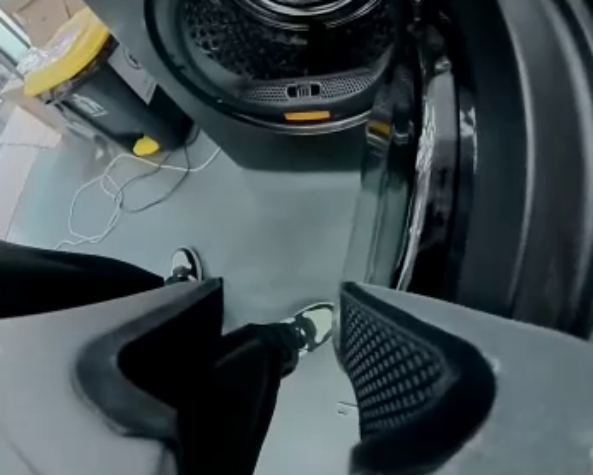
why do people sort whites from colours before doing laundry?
so dye doesn't bleed onto the whites
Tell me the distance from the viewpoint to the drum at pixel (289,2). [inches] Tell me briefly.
About 22.0 inches.
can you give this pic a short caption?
gripper in front of an open laundry machine
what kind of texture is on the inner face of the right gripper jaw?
it has a black, bumpy grid-like texture.
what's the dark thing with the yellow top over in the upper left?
it looks like a bin with a yellow lid.
